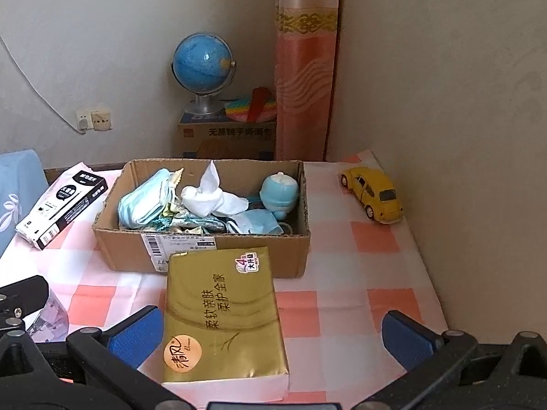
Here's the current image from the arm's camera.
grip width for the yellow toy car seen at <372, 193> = 5 cm
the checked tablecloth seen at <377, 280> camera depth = 37 cm
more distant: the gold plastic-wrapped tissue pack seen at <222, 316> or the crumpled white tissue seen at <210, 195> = the crumpled white tissue
